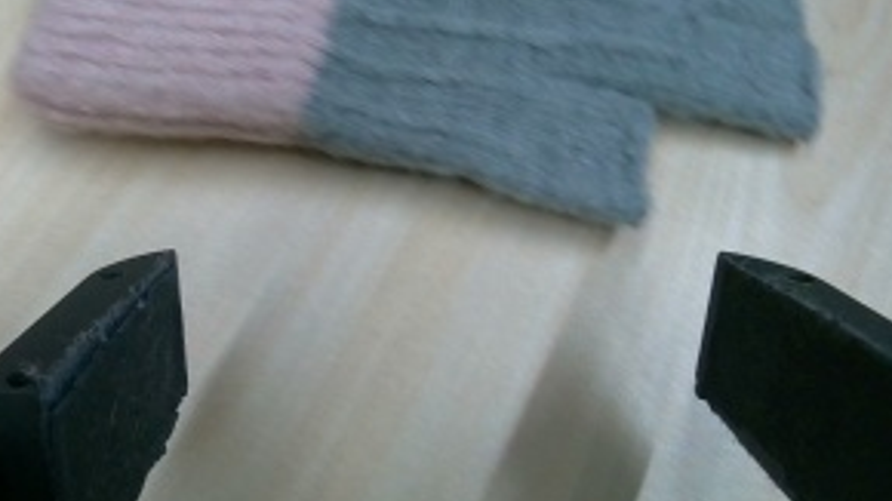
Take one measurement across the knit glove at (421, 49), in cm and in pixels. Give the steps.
Physical size ≈ 15.6 cm
Edge pixels: (23, 49), (810, 49)
Size in pixels = 810 − 23 = 787 px
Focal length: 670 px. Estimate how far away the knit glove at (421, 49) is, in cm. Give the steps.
Distance = focal length × physical size / size in pixels = 670 × 15.6 / 787 = 13.3 cm
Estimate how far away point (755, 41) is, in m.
0.14
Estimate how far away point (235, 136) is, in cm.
12.5
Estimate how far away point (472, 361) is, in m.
0.12
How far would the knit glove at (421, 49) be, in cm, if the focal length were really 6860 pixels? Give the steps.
Distance = focal length × physical size / size in pixels = 6860 × 15.6 / 787 = 136.0 cm
